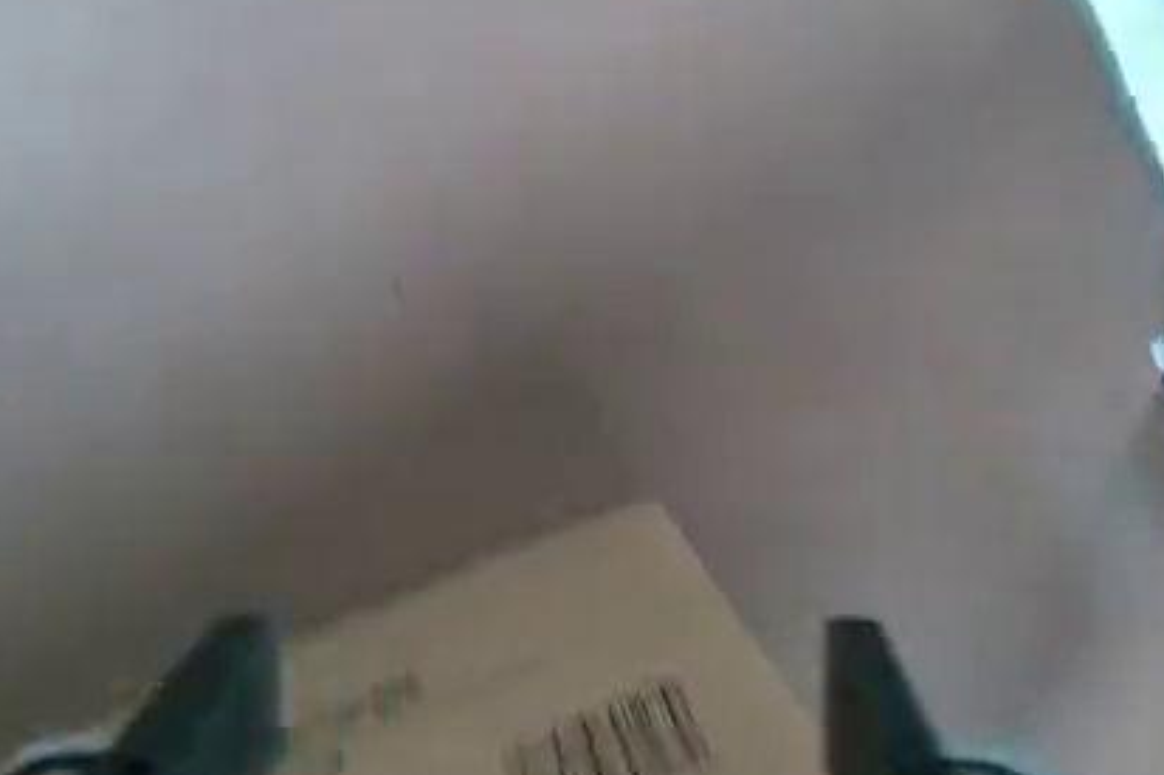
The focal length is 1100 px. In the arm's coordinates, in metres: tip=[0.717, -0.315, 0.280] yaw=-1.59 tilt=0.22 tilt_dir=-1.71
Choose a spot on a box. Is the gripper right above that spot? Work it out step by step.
Box: pixel (579, 756)
Where the gripper would land: (448, 315)
Gap right in the picture ≈ 0.025 m
Gap up in the picture ≈ -0.100 m
Picture right, in the arm's axes = (cos(yaw), sin(yaw)) = (cos(-1.59), sin(-1.59)) = (-0.019, -1.000)
Picture up, in the arm's axes = (-sin(yaw), cos(yaw)) = (1.000, -0.019)
Move = gap right × picture right + gap up × picture up = 0.025 × (-0.019, -1.000) + (-0.100) × (1.000, -0.019) = (-0.100, -0.023) m
Target = tip + move = (0.717, -0.315) + (-0.100, -0.023) = (0.617, -0.338) m
Length of the move = √((-0.100)² + (-0.023)²) = 0.103 m
Lined up (within 0.02 m)? 0.103 ≥ 0.02, so no
